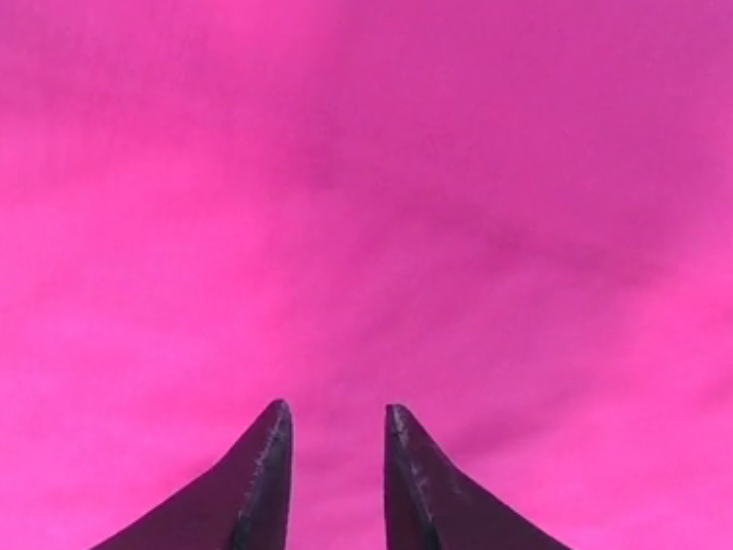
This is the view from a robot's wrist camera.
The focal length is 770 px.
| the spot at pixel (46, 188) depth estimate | 203 millimetres |
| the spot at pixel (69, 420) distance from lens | 231 millimetres |
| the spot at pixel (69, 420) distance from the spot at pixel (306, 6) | 140 millimetres |
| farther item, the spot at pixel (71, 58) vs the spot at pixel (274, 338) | The spot at pixel (274, 338) |
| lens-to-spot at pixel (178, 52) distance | 191 millimetres |
